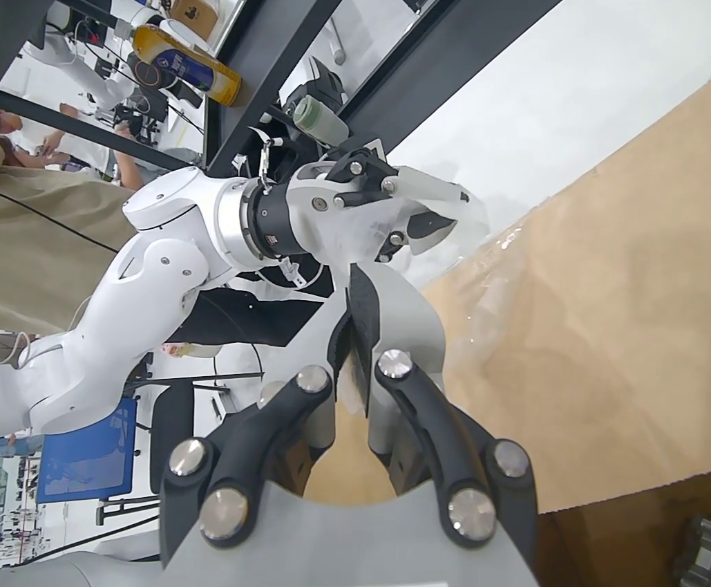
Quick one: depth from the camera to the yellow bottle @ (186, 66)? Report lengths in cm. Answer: 54.1 centimetres
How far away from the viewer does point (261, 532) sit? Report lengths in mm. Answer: 60 millimetres
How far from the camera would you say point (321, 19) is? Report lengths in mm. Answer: 413 millimetres
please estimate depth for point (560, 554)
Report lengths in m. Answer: 0.232 metres
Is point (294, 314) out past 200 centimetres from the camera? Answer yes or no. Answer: no
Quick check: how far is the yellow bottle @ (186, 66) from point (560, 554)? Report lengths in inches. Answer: 30.6 inches
